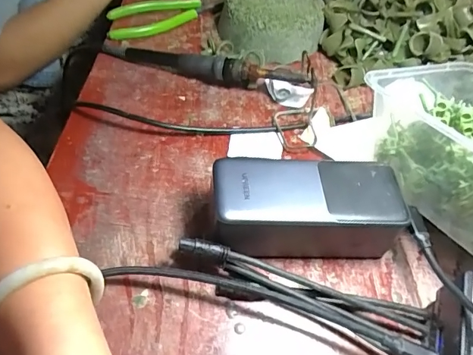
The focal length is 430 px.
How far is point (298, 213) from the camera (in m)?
0.280
